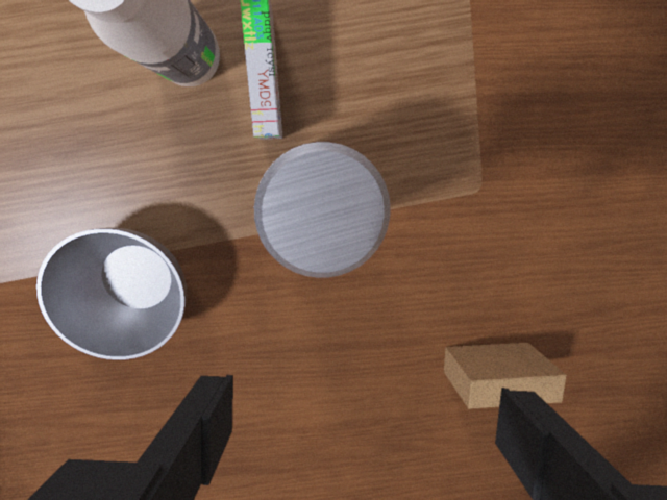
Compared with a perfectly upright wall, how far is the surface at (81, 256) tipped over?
32 deg
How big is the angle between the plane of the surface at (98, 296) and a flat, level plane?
48 deg
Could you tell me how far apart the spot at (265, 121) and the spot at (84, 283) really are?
18.7 cm
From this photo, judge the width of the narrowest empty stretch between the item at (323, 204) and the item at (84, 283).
7.4 cm
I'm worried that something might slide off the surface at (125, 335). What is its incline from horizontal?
64 deg
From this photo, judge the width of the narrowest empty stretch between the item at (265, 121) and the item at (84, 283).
9.8 cm
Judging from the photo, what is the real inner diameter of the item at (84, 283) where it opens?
9.0 cm
